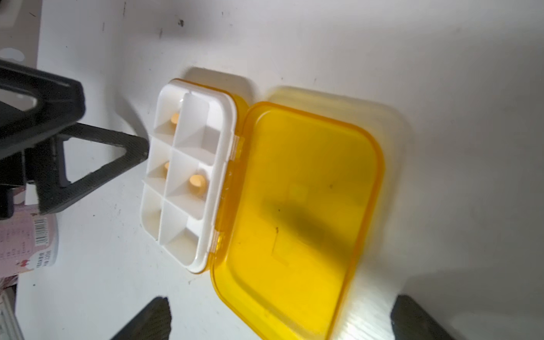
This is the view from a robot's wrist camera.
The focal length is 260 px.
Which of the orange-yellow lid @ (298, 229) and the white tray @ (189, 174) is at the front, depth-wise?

the orange-yellow lid

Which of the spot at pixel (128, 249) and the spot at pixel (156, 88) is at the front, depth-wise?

the spot at pixel (156, 88)

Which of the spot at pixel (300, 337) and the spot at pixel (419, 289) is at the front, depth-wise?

the spot at pixel (419, 289)

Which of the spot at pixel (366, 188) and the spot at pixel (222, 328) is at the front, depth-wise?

the spot at pixel (366, 188)

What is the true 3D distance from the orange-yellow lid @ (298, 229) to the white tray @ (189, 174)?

0.072 m

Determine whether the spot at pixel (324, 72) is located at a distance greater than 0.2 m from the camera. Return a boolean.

false

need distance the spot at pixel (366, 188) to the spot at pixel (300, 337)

0.074 m

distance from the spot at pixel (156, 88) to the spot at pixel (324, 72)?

0.133 m

